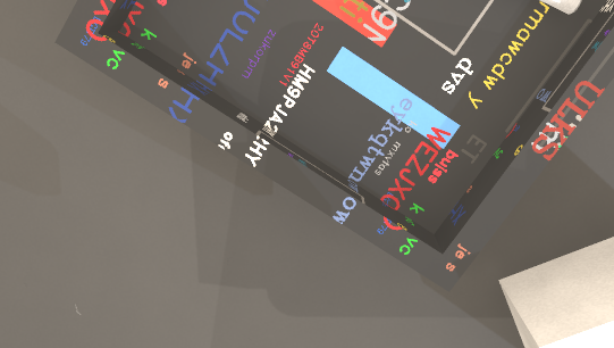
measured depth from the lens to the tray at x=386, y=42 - 16 centimetres.
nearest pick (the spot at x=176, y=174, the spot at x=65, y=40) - The spot at x=65, y=40.
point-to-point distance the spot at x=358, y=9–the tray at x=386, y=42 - 1 centimetre.
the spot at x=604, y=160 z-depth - 17 centimetres.
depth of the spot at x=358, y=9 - 16 centimetres.
